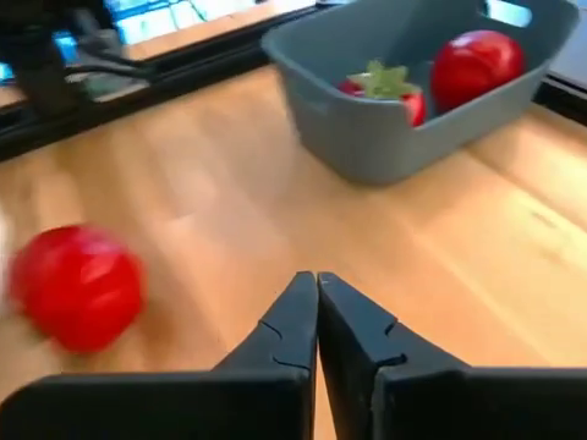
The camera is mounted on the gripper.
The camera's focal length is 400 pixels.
[request] Can you see whether the red tomato at [73, 270] or the blue-grey bin is farther from the camera? Return JSON.
[reply] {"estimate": "blue-grey bin"}
[request] In the actual world, the blue-grey bin at [356, 132] is how far from the red tomato at [73, 270] in inches? No need to be exact. Return JSON.
[reply] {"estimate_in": 7}
